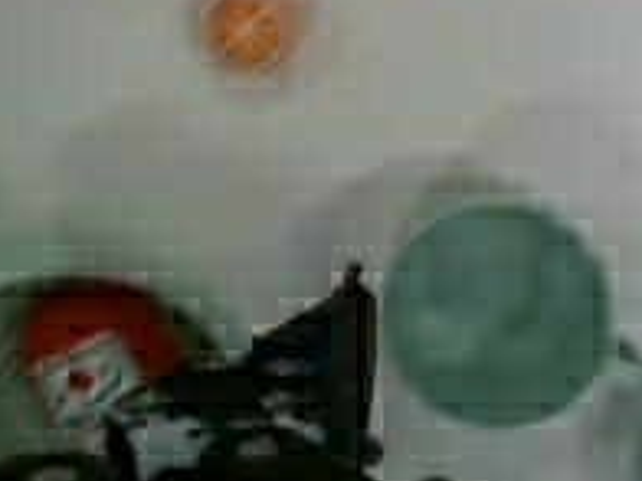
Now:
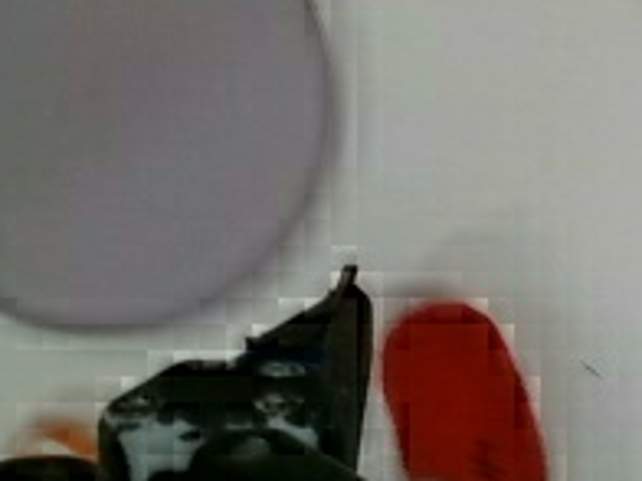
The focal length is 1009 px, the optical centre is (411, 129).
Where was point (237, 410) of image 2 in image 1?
on the gripper
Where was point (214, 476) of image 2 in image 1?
on the gripper
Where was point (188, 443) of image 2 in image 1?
on the gripper
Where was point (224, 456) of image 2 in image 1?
on the gripper
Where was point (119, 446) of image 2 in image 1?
on the gripper
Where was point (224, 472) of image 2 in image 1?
on the gripper
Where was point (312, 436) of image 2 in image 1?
on the gripper
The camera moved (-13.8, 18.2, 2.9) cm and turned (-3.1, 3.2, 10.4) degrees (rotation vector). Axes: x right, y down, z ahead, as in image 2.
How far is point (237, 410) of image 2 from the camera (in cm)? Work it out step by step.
Same point in image 1: it moves with the camera, so can't triangulate
Depth ≈ 11.4 cm
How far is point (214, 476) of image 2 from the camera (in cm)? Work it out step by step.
Same point in image 1: it moves with the camera, so can't triangulate
Depth ≈ 9.7 cm
